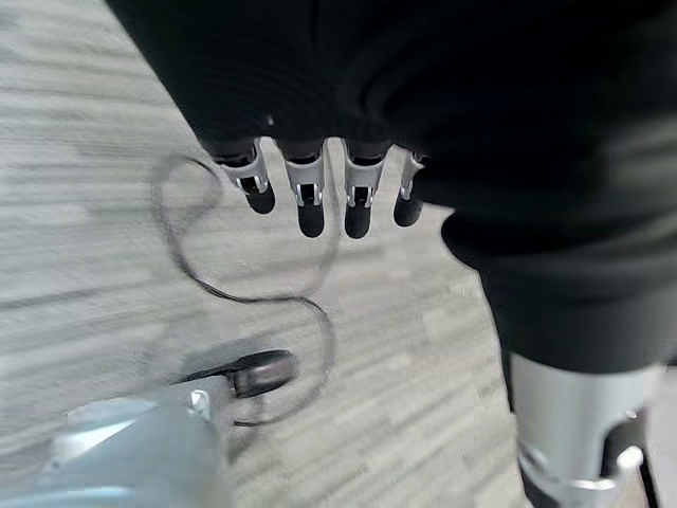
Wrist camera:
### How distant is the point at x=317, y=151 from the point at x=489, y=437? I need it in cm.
110.8 centimetres

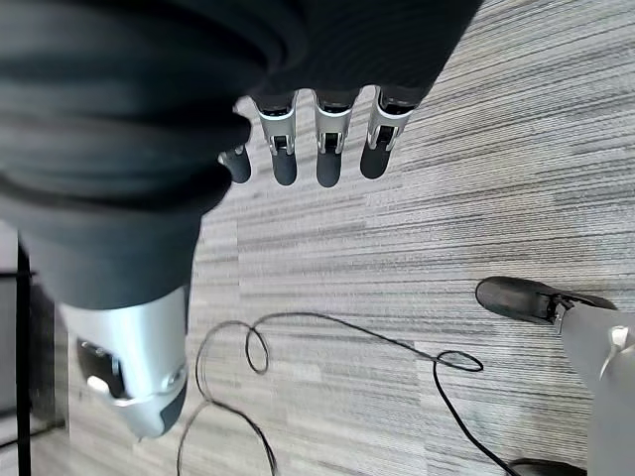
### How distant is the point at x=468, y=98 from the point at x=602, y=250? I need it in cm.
33.4 centimetres

